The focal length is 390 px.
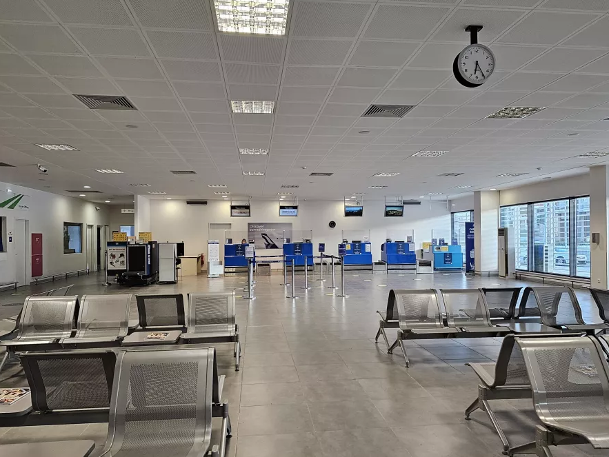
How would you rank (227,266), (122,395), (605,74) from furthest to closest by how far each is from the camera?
(227,266), (605,74), (122,395)

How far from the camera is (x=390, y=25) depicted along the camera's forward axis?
3188 millimetres

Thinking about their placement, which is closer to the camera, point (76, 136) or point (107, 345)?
point (107, 345)

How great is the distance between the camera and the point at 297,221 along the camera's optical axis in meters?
19.9

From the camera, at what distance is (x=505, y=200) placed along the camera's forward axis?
15598 millimetres

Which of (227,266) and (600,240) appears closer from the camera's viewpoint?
(600,240)

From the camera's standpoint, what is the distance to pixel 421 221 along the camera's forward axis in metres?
20.7

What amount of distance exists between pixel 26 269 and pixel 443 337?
14.4 metres

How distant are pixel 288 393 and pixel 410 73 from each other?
11.5 ft

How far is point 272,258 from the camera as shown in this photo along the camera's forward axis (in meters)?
18.4

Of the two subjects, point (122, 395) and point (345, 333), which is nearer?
point (122, 395)

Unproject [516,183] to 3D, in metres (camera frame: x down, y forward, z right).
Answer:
(-1.58, 13.88, 7.46)

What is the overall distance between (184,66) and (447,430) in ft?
13.2

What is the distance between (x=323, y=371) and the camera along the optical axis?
4.42 metres

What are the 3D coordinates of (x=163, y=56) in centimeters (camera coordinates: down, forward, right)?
(-162, 371, -133)

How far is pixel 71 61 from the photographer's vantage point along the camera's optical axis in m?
3.79

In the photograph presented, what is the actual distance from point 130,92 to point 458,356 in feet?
16.9

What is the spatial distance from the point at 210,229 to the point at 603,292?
1651cm

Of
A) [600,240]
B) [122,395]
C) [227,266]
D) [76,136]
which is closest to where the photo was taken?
[122,395]

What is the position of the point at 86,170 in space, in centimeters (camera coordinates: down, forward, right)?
(-149, 1012, -562)

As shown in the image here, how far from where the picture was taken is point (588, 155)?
8.77 meters

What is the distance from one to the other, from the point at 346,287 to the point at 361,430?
9.26 meters

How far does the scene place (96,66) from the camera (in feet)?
12.8
